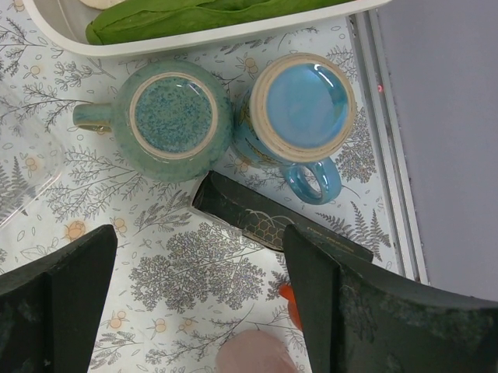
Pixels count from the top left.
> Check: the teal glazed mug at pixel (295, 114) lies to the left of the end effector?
no
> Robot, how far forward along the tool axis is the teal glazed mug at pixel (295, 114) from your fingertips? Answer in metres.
0.124 m
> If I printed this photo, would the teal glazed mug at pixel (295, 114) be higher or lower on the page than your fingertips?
higher
